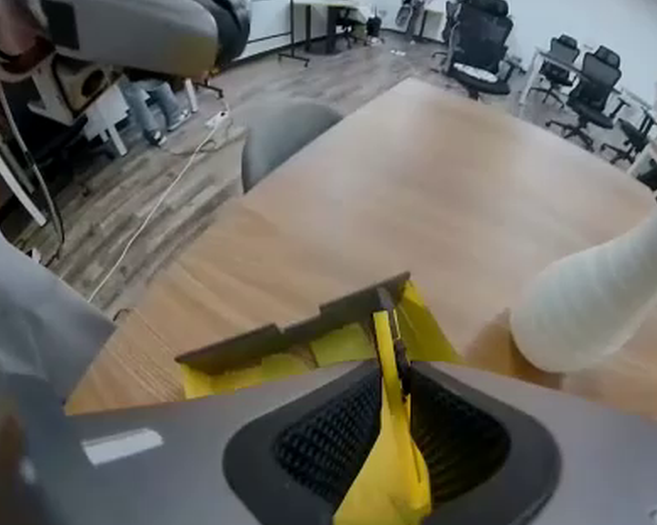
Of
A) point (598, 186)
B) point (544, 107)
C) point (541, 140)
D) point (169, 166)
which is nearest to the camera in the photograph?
point (598, 186)

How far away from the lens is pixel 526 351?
192mm

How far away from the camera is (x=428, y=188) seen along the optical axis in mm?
349

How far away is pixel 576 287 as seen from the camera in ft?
0.466

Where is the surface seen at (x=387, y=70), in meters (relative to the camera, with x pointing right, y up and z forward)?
(0.656, 2.516, 2.722)

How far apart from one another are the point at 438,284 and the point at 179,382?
0.285m

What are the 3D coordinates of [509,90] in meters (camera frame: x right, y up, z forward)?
(1.488, 1.487, 1.518)

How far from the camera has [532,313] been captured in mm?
184

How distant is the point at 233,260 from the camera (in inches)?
11.81

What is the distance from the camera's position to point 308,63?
2.770 meters

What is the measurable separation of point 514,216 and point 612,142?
14.156ft

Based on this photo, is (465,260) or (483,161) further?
(483,161)

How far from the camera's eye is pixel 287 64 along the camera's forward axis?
107.61 inches

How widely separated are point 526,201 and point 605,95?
3299mm

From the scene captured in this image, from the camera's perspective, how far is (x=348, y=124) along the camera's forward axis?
1.471 feet

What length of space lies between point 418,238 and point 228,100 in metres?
2.647

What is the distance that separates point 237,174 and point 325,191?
142.1 centimetres

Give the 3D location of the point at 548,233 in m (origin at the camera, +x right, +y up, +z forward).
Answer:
(0.330, 0.036, 0.294)

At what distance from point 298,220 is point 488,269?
0.814ft

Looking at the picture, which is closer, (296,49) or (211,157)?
(211,157)

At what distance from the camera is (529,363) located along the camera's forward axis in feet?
0.686

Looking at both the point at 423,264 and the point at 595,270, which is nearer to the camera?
the point at 595,270

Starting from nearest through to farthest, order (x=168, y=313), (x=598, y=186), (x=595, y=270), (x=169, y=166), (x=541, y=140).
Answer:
(x=595, y=270), (x=168, y=313), (x=598, y=186), (x=541, y=140), (x=169, y=166)
